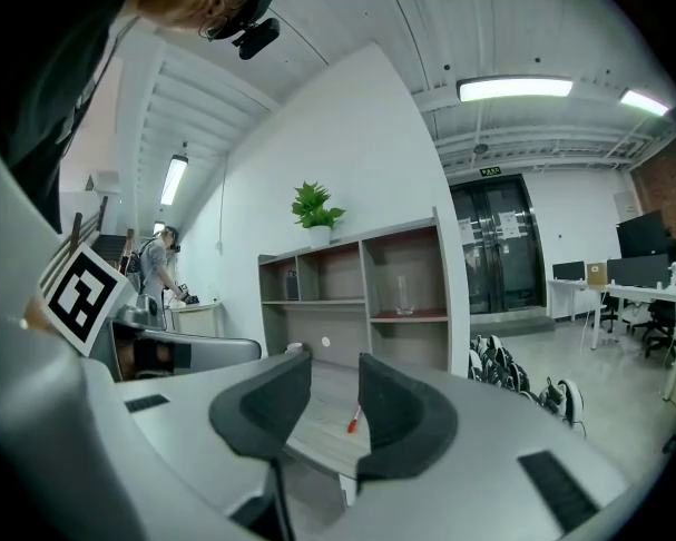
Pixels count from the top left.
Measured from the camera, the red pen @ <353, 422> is 37 cm away.
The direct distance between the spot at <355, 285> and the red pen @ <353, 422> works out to 49 cm.
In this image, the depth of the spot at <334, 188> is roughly 77 cm.
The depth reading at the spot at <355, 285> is 71 cm.
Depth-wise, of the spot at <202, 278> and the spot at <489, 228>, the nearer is the spot at <202, 278>.
